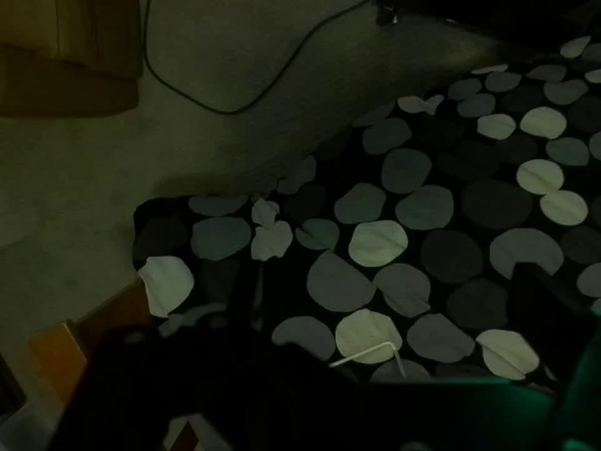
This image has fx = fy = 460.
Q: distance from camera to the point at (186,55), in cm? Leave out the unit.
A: 135.5
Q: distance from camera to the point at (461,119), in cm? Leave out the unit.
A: 69.7
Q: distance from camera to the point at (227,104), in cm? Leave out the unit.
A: 137.0
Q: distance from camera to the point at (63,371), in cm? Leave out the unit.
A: 61.7
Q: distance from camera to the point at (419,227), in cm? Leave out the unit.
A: 64.6
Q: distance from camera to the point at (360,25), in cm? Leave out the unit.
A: 127.2
